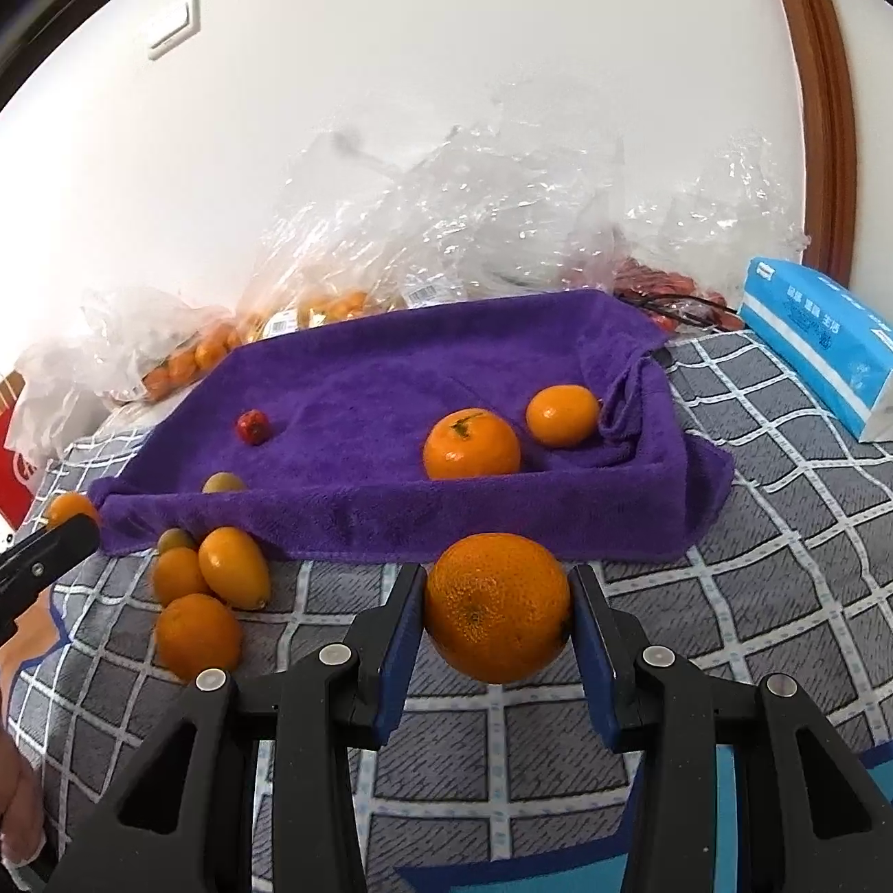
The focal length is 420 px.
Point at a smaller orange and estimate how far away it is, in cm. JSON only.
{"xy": [563, 413], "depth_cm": 19.9}
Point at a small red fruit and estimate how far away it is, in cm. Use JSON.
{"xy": [254, 429], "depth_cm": 25.0}
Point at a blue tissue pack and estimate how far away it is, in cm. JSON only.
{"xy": [784, 299], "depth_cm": 22.5}
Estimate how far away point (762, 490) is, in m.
0.171
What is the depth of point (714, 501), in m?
0.165
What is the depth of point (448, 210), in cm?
31.1
